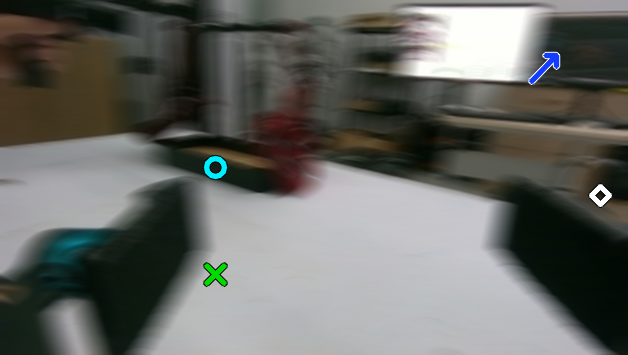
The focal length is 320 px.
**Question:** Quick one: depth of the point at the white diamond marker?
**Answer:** Its depth is about 2.00 m.

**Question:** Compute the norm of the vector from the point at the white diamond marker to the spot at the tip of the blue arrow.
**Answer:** Straight line: 1.09 m.

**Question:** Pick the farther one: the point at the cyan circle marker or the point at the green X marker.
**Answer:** The point at the cyan circle marker, I'd say.

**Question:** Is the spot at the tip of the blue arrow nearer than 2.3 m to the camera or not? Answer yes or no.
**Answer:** yes

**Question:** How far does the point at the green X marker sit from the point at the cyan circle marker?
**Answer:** Best guess: 0.20 m.

